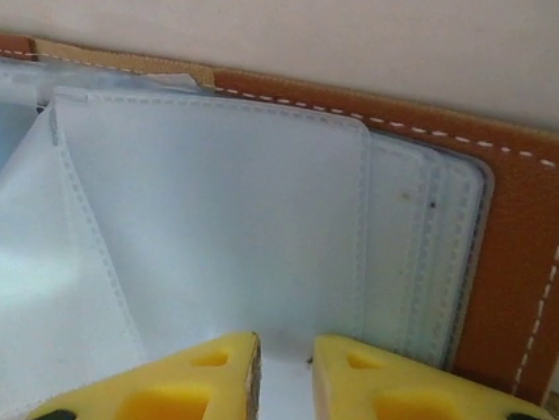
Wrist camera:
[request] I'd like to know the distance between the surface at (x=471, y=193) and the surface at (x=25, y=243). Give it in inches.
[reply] It comes to 3.9 in.
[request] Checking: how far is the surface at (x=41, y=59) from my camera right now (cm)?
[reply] I'd say 10.1 cm.
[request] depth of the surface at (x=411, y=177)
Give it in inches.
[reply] I'd say 2.8 in.
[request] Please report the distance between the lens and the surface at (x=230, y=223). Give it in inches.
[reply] 3.7 in or so.
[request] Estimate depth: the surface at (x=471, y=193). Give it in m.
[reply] Roughly 0.068 m from the viewpoint.
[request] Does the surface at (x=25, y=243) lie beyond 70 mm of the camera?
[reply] Yes
